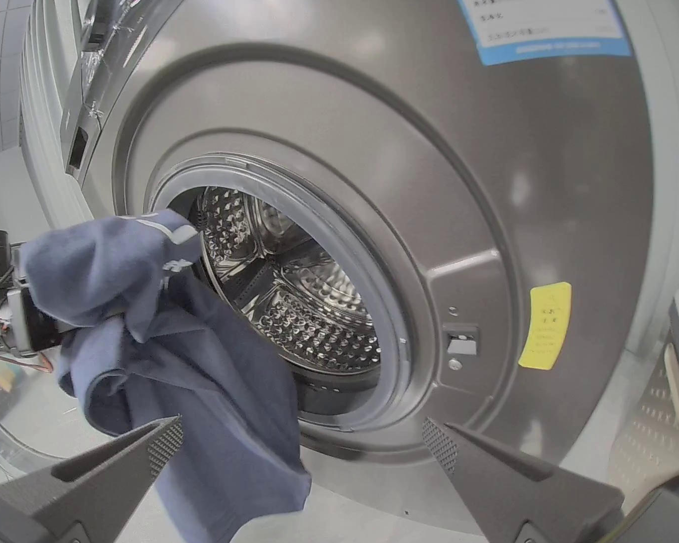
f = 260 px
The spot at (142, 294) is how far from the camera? Its depth is about 0.117 m.
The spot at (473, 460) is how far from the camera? Its depth is about 0.066 m.
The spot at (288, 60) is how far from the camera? Its depth is about 0.108 m.
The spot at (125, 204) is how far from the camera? Its depth is about 0.252 m.
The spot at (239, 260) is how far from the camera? Its depth is about 0.551 m.
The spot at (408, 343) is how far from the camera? Its depth is about 0.165 m.
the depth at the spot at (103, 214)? Its depth is about 0.285 m.
